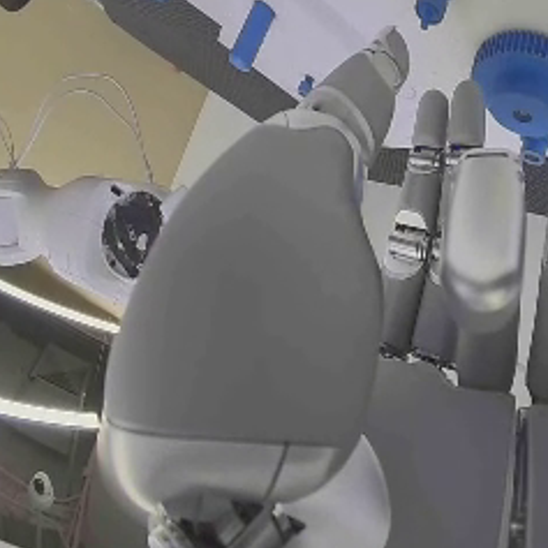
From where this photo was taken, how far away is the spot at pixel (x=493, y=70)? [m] Roughly 0.104 m.
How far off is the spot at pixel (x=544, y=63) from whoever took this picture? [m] It's roughly 0.081 m from the lens.
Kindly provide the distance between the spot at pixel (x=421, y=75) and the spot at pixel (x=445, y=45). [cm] The distance is about 3.5 cm.
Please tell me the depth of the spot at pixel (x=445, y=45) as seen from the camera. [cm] Its depth is about 12.5 cm.
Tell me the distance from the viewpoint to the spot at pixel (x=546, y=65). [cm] I'd say 8.1 cm.
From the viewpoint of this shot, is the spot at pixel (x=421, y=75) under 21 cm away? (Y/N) Y
